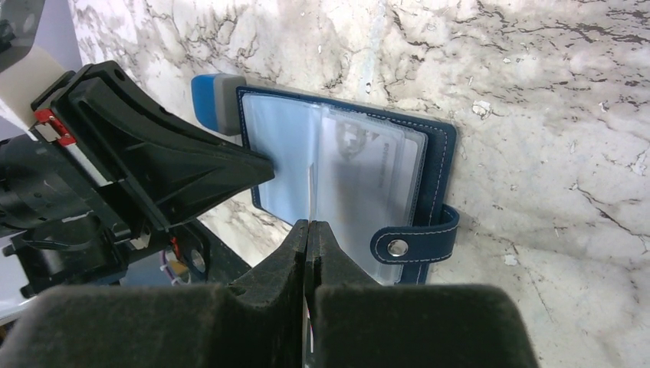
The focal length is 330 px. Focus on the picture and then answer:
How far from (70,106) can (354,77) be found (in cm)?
14.8

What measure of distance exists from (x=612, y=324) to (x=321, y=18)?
0.203 meters

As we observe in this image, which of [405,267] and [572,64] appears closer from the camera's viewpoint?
[572,64]

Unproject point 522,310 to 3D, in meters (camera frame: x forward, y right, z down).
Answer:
(0.162, 0.096, 0.061)

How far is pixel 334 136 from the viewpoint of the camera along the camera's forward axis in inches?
7.70

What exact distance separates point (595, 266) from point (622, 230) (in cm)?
1.9

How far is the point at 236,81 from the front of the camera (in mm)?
242

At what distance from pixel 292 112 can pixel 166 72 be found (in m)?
0.194

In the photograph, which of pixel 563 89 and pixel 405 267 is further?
pixel 405 267

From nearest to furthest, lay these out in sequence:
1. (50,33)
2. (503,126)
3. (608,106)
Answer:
1. (608,106)
2. (503,126)
3. (50,33)

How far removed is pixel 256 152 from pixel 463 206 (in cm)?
14.4

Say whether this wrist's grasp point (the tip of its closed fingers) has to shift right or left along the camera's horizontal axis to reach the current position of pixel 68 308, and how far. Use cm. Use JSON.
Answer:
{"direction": "left", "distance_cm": 1.9}

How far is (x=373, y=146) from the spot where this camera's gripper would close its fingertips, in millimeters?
58

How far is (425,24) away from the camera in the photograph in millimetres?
151

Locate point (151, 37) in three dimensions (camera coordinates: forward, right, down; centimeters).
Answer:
(32.8, -17.6, -14.9)

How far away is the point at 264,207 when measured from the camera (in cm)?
27.2

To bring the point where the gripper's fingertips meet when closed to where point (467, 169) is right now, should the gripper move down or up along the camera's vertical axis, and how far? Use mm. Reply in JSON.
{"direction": "up", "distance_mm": 26}

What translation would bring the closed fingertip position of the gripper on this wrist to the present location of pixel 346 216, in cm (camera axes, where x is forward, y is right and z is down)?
(5.7, 1.9, 0.0)

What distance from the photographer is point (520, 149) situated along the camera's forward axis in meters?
0.141

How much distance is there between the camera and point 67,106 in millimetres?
165

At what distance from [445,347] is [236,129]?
0.245m

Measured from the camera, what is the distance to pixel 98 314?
0.104 feet

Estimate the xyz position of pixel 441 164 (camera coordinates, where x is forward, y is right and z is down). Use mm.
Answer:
(161, 55, -11)

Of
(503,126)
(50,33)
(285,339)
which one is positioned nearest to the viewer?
(285,339)

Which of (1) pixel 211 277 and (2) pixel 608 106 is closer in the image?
(2) pixel 608 106

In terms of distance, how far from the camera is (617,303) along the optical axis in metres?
0.134

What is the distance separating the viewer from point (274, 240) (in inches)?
11.53
